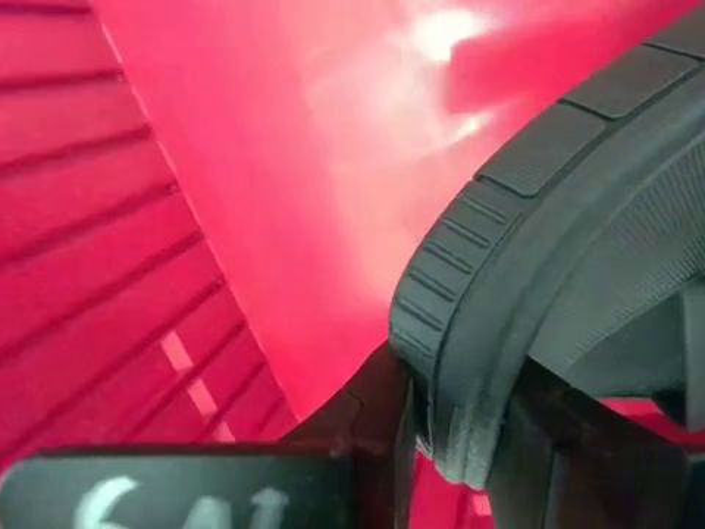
Report the point-to-point distance between point (x=113, y=132) and the black slide at (x=620, y=193). Answer in cm. Format: JSON
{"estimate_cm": 25.7}
If you measured from the camera, would point (x=222, y=149) or the black slide at (x=620, y=193) be closer? Format: JSON
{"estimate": "black slide at (x=620, y=193)"}
Tell me how far into the scene point (x=3, y=415) sits, measured from the camera. Answer in cm. Format: JSON
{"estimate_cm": 19.5}
Depth of point (x=212, y=403) from the viewer in cm? Format: JSON
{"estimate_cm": 28.2}
Give me the depth of point (x=113, y=132). Answer in cm. Format: JSON
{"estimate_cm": 26.0}
I want to know how far point (x=212, y=403) is from point (x=300, y=155). Answer in cm. Format: JSON
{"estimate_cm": 15.0}
